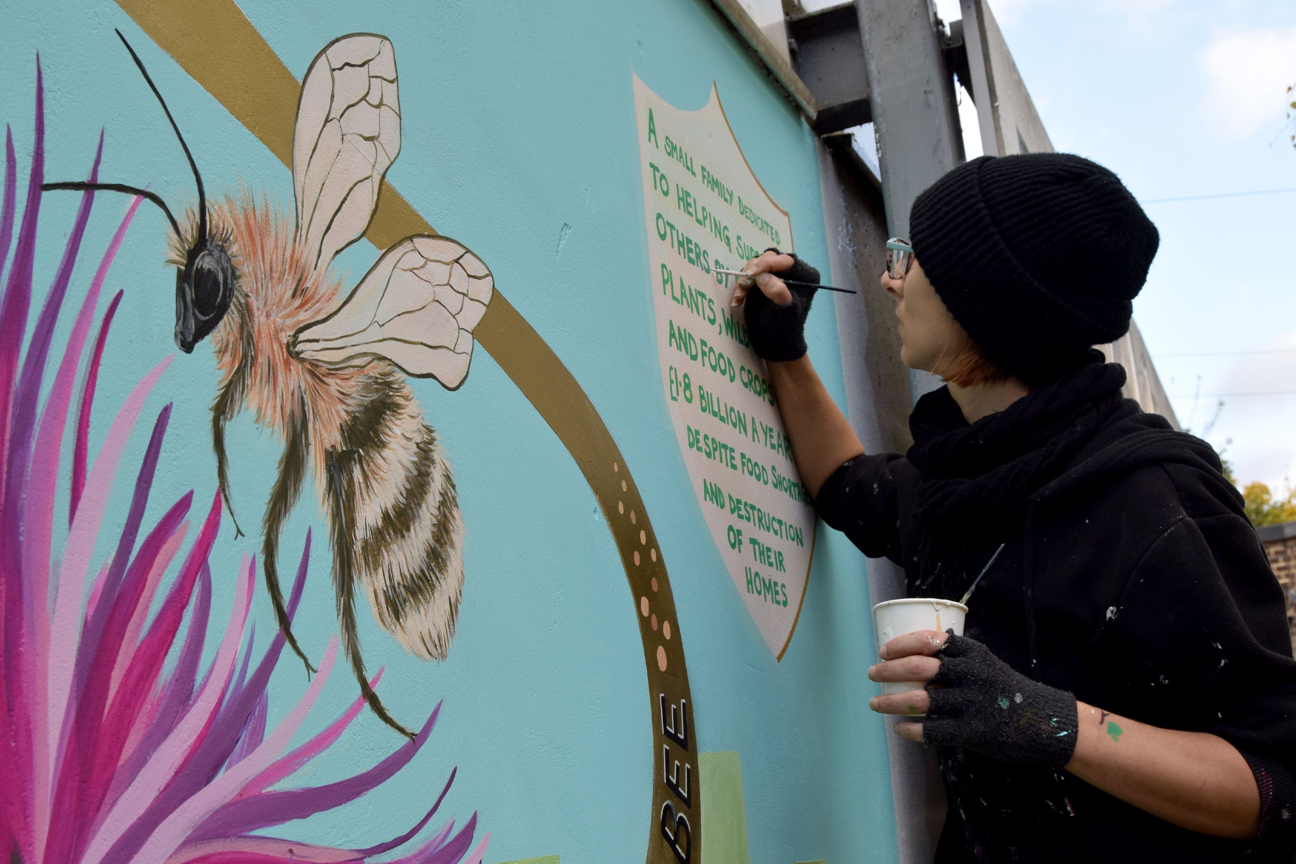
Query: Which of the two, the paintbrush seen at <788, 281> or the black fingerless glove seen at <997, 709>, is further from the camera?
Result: the paintbrush
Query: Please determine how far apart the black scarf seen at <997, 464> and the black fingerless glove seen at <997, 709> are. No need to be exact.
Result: 0.3m
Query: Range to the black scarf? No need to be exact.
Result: 1.7m
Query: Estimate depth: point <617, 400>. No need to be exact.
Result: 1.6m
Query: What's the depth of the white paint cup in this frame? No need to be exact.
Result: 1.5m
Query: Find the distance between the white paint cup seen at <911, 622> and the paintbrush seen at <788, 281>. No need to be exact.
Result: 0.5m
